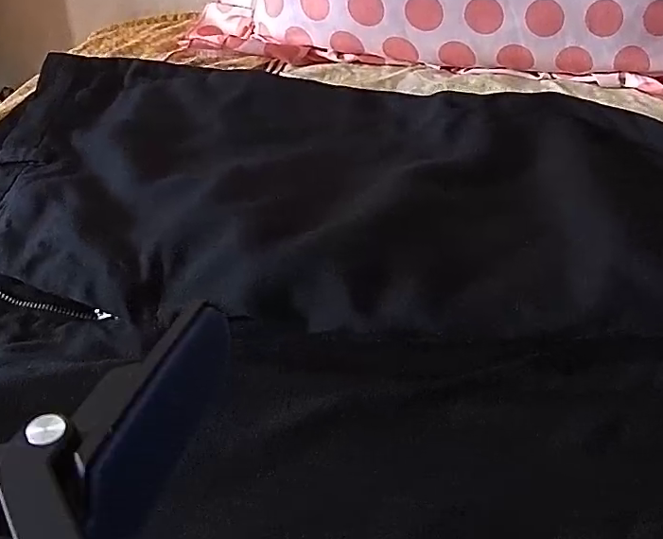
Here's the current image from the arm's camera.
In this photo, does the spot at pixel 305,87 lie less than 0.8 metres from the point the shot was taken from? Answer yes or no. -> Yes.
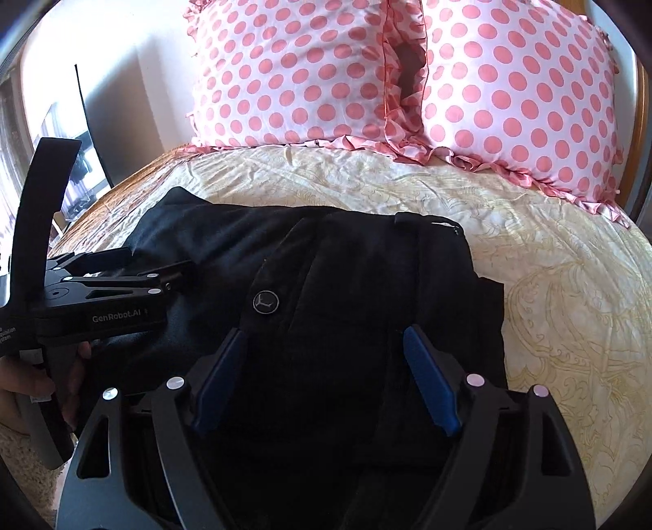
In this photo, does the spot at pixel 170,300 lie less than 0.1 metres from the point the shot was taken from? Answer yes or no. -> No.
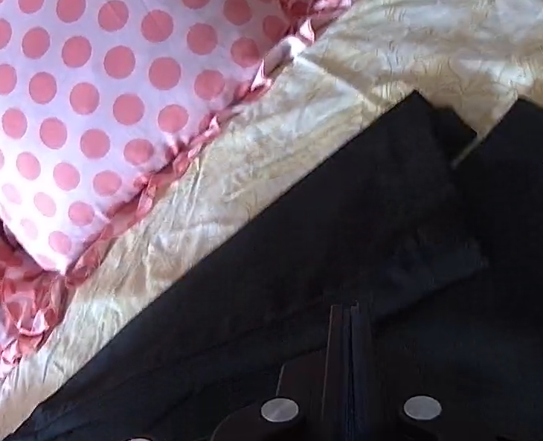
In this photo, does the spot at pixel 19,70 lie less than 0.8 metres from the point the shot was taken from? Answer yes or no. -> Yes.
